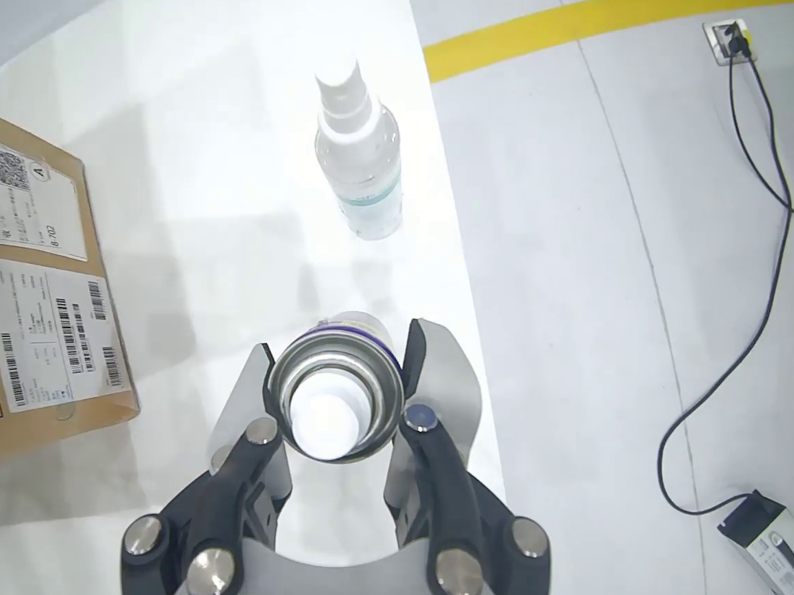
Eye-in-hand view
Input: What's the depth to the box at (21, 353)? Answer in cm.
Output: About 20.8 centimeters.
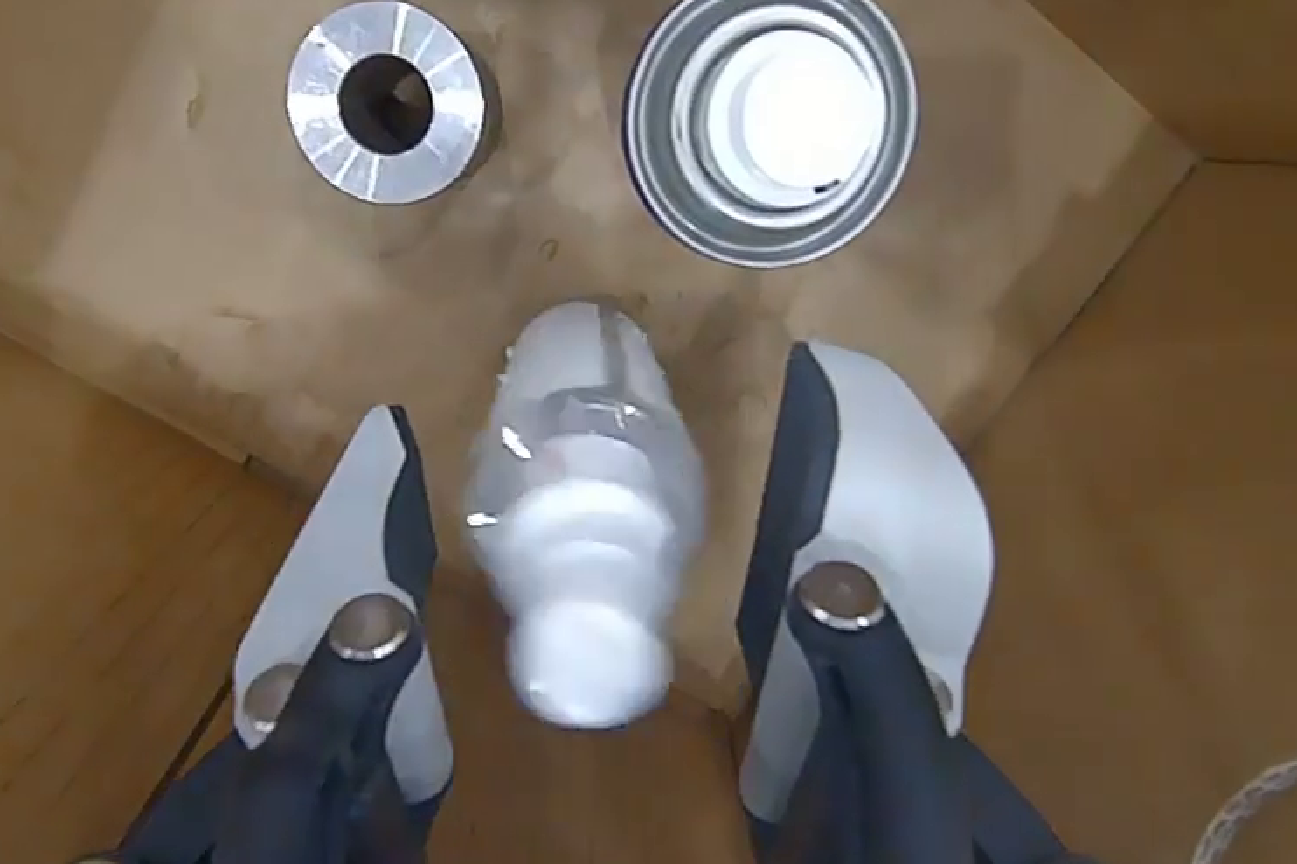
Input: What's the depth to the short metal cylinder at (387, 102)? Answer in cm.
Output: About 18.4 centimeters.
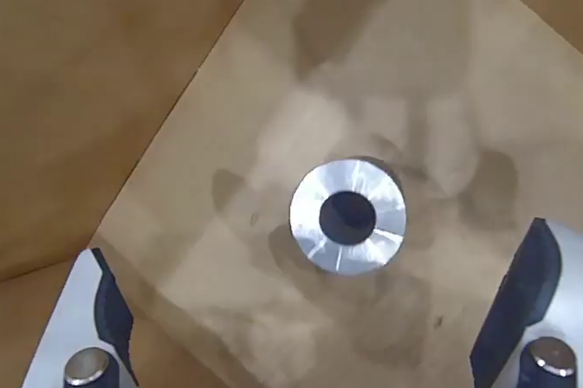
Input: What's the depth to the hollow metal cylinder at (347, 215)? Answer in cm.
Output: About 14.1 centimeters.
